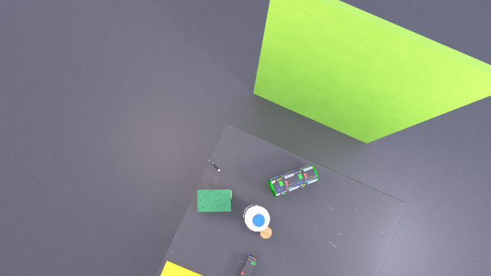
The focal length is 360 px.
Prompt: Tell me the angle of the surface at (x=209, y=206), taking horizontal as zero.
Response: 0 degrees

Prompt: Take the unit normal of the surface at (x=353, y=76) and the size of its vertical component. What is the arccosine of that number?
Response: 90 degrees

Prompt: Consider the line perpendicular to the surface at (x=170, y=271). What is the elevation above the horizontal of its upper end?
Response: 90 degrees

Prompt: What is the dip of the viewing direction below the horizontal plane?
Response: 81 degrees

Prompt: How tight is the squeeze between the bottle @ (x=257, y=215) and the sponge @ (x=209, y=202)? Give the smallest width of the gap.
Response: 0.04 metres

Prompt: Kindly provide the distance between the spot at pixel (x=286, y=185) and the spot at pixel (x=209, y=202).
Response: 0.22 metres

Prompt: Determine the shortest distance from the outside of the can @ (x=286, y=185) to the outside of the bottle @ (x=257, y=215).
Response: 0.05 metres

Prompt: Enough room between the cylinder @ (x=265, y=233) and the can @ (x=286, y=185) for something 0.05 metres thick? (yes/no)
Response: Yes

